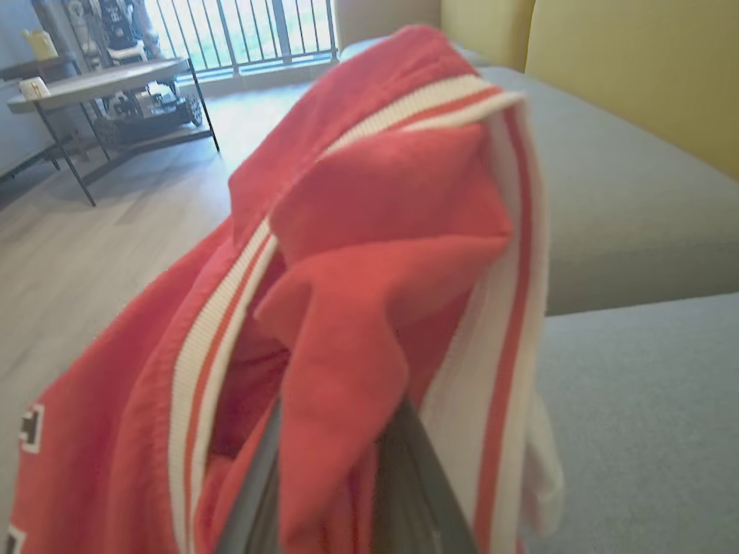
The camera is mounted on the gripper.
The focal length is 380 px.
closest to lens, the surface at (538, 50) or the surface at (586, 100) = the surface at (586, 100)
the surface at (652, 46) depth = 73 cm
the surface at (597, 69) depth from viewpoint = 89 cm
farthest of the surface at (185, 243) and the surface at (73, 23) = the surface at (73, 23)
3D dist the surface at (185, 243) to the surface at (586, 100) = 121 cm
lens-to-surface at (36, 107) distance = 123 cm
